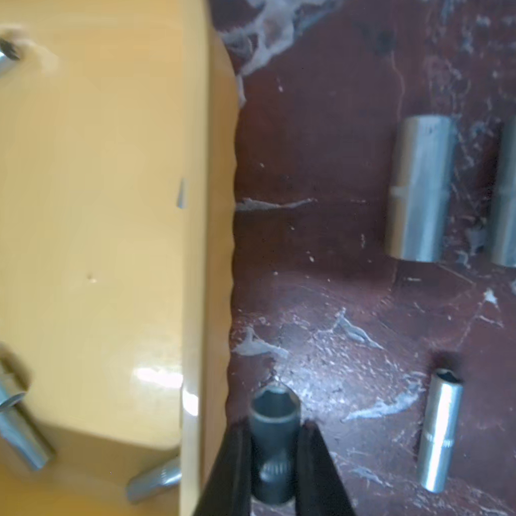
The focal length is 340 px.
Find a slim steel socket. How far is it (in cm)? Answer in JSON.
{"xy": [437, 437], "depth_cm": 13.7}
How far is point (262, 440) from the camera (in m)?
0.086
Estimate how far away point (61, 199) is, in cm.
16.2
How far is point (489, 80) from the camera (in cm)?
12.3
